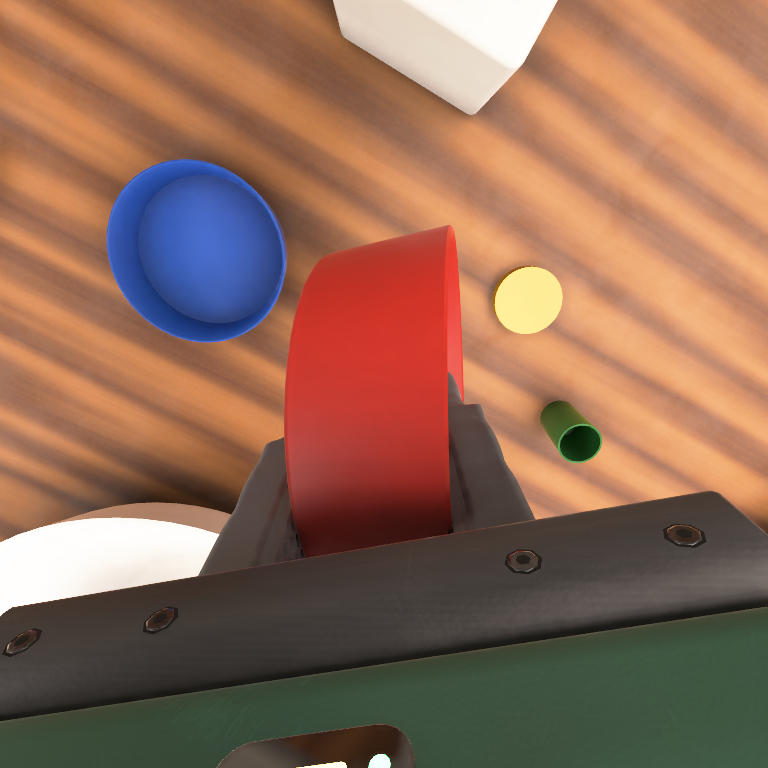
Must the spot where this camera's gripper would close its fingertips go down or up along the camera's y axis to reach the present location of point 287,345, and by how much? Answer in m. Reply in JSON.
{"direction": "up", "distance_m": 0.037}

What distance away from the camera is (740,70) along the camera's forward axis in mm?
287

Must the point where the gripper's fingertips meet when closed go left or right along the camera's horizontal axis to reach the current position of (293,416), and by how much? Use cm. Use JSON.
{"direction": "left", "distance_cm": 1.7}

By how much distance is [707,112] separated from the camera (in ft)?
0.96

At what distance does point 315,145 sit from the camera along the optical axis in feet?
0.99

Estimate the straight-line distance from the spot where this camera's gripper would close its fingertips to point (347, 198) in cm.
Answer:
18.0

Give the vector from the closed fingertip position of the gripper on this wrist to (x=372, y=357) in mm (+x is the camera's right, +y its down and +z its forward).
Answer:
(-1, -16, -88)

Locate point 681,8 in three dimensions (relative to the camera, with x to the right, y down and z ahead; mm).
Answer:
(166, -210, 277)

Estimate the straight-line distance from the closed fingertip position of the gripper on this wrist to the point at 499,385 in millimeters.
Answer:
187

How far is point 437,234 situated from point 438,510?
0.06 meters

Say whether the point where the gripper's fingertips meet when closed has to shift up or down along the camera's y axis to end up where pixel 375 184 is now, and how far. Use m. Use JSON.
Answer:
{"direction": "up", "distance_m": 0.135}

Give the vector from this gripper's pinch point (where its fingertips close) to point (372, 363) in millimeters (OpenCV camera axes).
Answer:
(-1, -15, -89)

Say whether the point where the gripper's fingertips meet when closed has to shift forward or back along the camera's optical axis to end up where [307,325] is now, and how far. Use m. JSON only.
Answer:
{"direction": "back", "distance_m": 0.080}

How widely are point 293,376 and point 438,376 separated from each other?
3.1 centimetres

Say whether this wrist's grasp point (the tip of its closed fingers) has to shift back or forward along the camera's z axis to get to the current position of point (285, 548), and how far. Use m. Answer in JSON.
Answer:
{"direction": "back", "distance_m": 0.085}

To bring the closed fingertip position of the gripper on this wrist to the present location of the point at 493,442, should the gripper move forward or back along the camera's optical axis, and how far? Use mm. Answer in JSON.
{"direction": "back", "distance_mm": 66}

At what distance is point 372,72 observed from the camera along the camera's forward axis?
0.29 m

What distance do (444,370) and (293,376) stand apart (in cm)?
3.2

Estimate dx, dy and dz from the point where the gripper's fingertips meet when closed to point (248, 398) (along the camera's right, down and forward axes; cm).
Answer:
(-9.6, 0.0, 17.1)

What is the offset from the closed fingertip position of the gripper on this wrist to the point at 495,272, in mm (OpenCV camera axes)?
(74, -84, 141)
